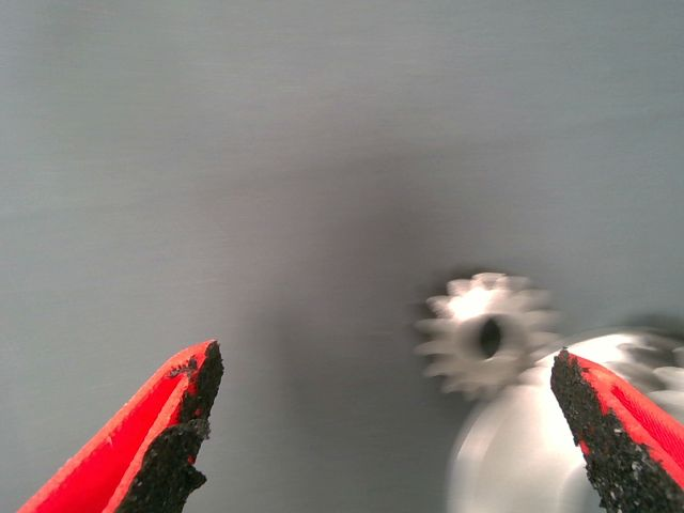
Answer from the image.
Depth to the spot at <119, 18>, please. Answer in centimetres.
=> Approx. 15.3 cm
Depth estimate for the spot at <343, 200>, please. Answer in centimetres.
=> Approx. 16.0 cm
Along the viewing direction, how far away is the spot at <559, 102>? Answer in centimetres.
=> Approx. 15.8 cm
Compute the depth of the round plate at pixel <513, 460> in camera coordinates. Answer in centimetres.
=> Approx. 16.6 cm
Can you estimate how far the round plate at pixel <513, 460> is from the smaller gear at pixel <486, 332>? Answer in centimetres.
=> Approx. 5.3 cm
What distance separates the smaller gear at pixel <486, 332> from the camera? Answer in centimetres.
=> Approx. 16.4 cm
